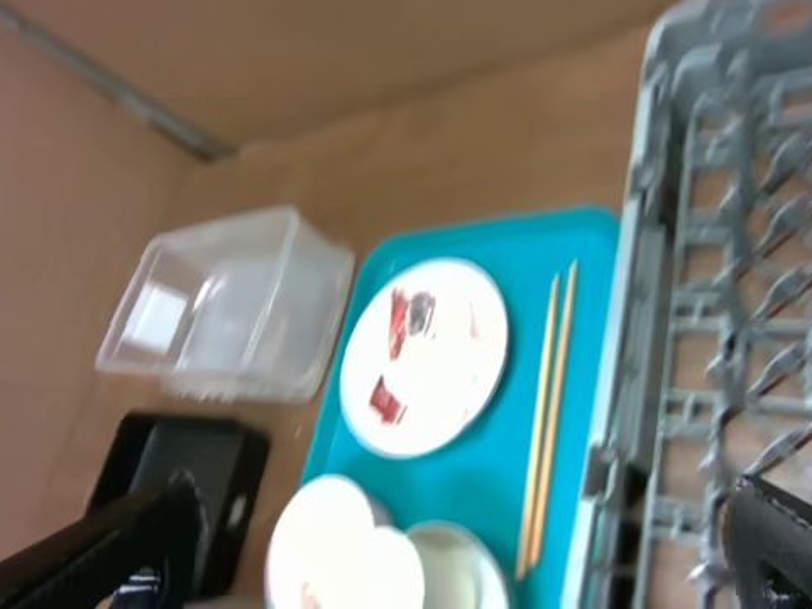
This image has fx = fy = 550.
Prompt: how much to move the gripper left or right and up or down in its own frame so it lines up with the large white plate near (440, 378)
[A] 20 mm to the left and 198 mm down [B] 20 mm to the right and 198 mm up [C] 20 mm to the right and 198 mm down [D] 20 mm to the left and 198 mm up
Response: [A] 20 mm to the left and 198 mm down

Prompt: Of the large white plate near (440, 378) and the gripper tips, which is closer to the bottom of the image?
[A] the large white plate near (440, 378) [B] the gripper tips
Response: [B] the gripper tips

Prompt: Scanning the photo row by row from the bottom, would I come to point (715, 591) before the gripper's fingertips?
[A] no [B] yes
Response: [B] yes

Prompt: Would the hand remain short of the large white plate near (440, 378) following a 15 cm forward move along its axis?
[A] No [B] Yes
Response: [B] Yes

